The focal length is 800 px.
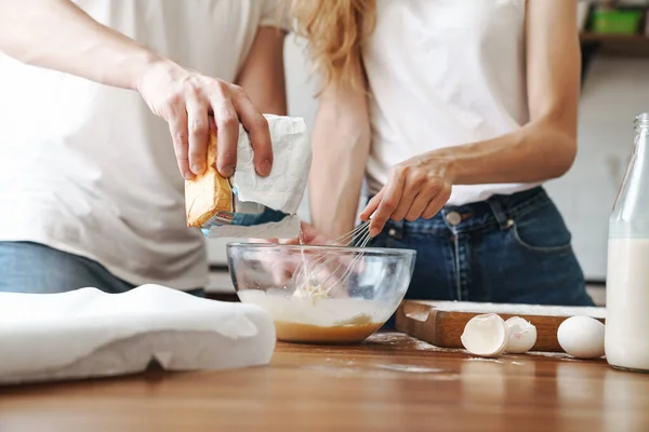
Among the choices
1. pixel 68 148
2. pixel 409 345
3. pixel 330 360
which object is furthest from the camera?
pixel 68 148

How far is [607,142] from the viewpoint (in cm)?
285

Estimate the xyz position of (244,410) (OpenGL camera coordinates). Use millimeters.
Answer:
(-51, -124, -507)

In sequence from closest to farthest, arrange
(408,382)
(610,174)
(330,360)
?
(408,382), (330,360), (610,174)

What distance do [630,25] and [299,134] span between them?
2099 mm

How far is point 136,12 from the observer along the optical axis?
4.31 feet

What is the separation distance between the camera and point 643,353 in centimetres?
75

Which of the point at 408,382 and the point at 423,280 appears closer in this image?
the point at 408,382

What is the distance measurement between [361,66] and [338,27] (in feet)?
0.38

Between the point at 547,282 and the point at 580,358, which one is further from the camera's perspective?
the point at 547,282

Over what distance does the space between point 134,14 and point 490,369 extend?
34.2 inches

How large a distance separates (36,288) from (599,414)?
840 mm

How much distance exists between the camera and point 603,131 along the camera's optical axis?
2.85 m

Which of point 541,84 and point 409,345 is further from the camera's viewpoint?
point 541,84

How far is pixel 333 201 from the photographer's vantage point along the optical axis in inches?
54.3

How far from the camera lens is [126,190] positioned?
1.29 metres

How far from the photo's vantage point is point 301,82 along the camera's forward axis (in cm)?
276

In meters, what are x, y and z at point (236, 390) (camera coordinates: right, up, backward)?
(-0.06, -0.13, -0.58)

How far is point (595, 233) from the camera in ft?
9.20

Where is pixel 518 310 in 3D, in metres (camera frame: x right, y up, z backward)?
(0.25, -0.12, -1.02)

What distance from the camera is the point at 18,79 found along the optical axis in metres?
1.30

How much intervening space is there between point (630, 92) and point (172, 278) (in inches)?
82.0

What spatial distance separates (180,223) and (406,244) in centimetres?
39
